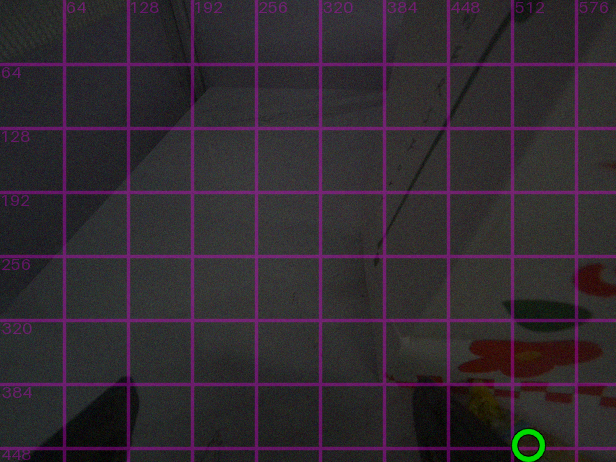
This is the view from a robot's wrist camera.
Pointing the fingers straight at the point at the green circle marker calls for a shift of 10.3 cm right and 3.3 cm down.
